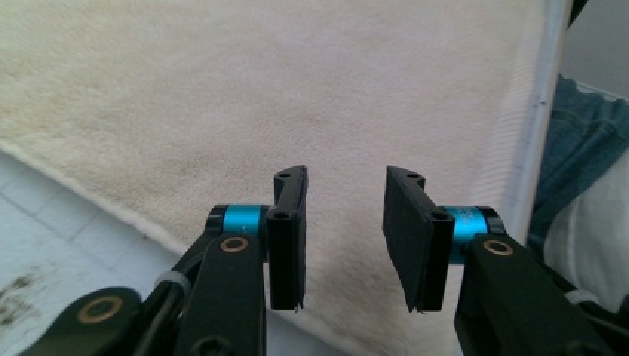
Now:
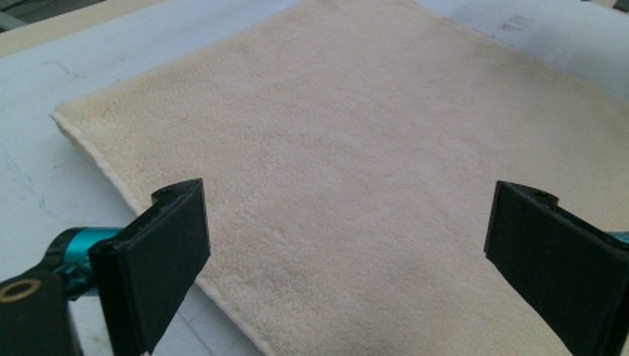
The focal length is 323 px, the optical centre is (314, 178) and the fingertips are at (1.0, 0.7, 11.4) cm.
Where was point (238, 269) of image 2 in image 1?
[45, 126]
